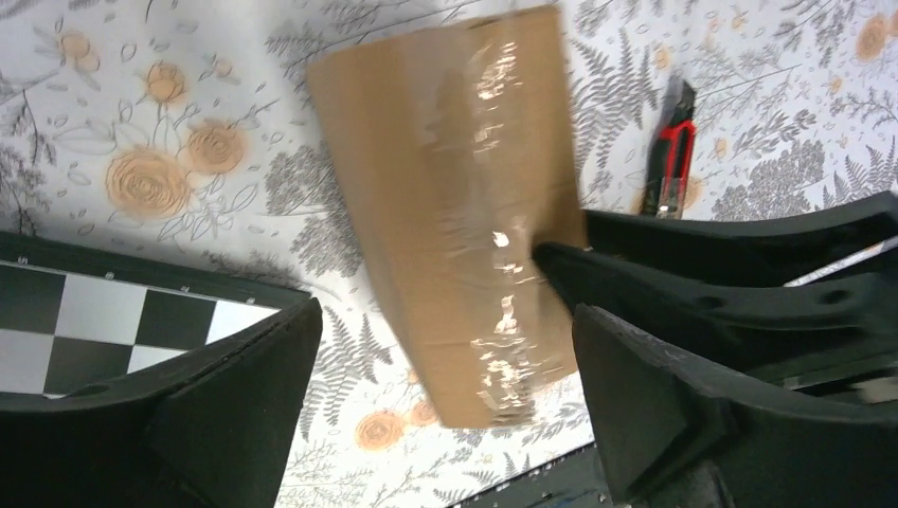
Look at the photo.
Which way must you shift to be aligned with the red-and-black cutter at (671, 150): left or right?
right
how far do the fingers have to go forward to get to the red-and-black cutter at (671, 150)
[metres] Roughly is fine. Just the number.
0.21
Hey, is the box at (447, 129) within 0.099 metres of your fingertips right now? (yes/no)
yes
